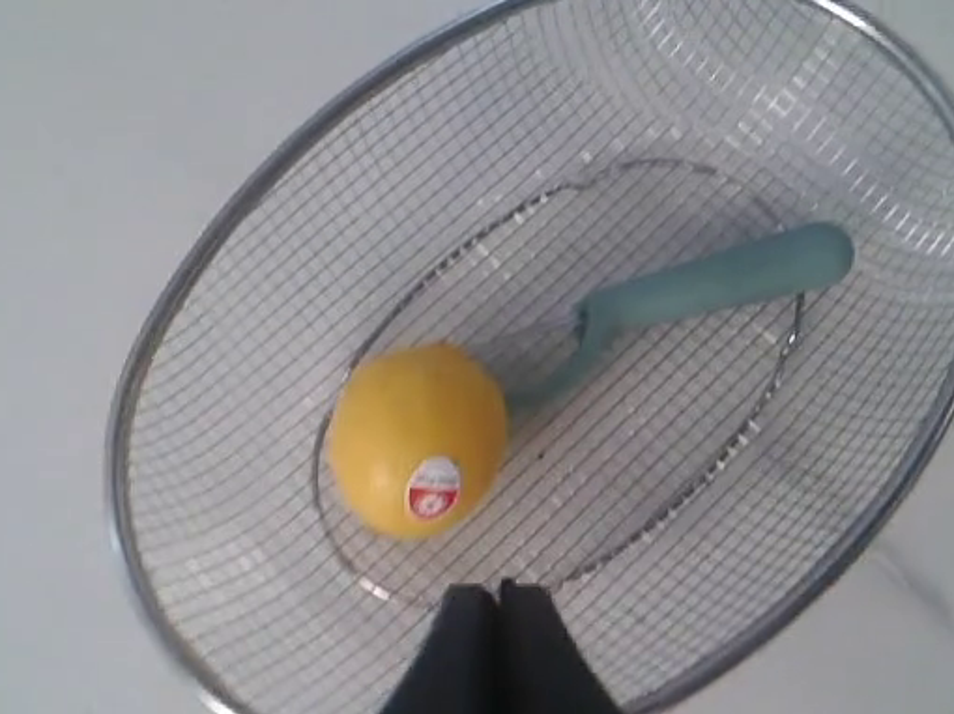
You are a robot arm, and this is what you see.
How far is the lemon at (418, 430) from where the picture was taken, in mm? It's 284mm away.
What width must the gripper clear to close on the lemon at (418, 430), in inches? About 2.3in.
